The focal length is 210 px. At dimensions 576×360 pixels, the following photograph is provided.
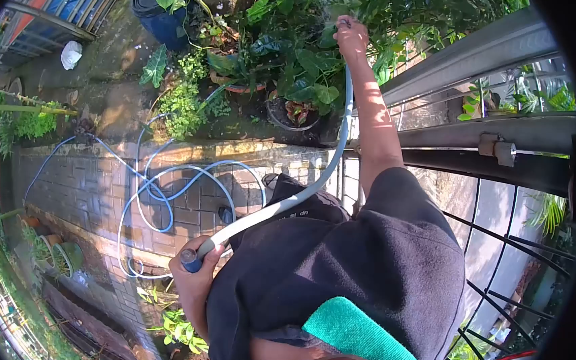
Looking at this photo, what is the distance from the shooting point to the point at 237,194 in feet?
4.15

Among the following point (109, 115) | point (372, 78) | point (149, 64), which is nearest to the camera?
point (372, 78)

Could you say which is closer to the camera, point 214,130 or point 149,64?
point 149,64

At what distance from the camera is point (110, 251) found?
1249mm

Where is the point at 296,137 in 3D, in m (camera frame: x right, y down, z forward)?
(0.058, -0.278, 1.331)

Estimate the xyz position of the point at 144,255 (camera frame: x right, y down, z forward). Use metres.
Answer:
(-1.158, 0.632, 1.312)

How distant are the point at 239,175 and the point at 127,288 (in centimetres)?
160.5

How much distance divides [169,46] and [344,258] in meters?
1.31

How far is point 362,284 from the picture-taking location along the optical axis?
15.5cm

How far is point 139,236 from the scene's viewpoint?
4.085 ft

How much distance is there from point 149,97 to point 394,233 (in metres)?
1.58

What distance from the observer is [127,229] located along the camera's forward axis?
122.7cm

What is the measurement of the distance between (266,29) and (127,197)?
1.44 metres

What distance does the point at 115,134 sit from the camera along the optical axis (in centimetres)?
114.9

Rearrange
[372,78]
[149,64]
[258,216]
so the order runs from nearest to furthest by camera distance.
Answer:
[258,216]
[372,78]
[149,64]

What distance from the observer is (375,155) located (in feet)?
1.10

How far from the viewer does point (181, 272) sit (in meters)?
0.25

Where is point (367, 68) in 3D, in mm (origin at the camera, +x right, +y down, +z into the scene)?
(155, -209, 330)

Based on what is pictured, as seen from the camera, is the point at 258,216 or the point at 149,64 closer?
the point at 258,216

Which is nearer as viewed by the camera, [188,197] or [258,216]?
[258,216]

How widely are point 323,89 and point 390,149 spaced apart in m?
0.41

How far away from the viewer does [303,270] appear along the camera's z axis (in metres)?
0.20

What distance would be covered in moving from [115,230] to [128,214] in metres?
0.25
